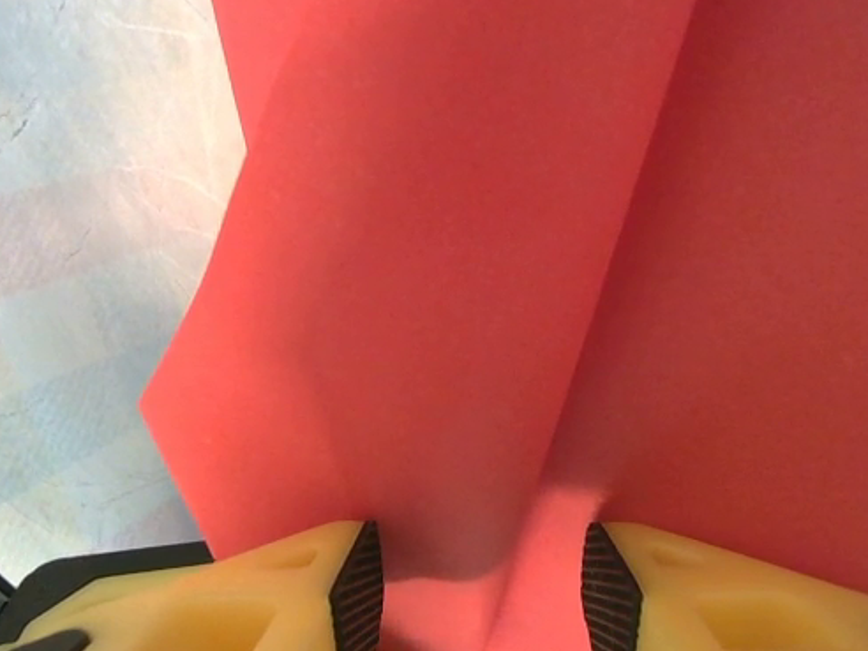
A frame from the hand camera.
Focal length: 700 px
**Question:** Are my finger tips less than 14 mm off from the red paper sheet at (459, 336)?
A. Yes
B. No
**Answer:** B

